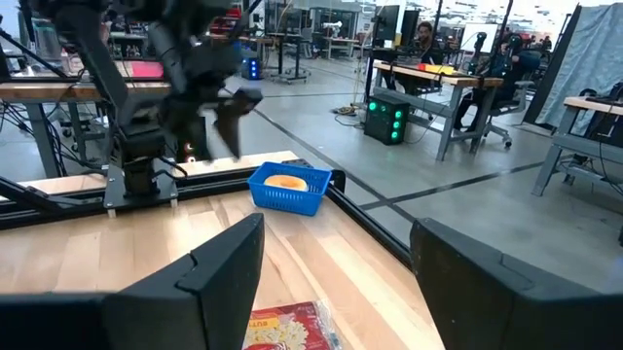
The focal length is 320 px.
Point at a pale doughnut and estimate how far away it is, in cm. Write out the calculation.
Position in the image: (287, 182)
Endpoints: (266, 178), (305, 184)
Size in pixels = √((305 - 266)² + (184 - 178)²) = 39 px
Real size ≈ 8.7 cm
Distance from the camera = focal length × real size / size in pixels = 320 × 8.7 / 39 = 71.4 cm
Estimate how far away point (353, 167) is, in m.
2.979
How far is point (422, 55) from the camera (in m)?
3.551
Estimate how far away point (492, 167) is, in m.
3.245
